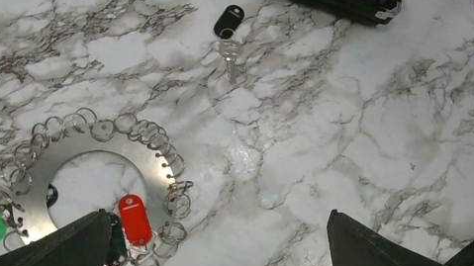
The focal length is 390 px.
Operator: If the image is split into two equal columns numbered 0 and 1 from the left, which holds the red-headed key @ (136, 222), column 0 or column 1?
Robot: column 0
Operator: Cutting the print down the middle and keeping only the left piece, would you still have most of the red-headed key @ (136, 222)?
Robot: yes
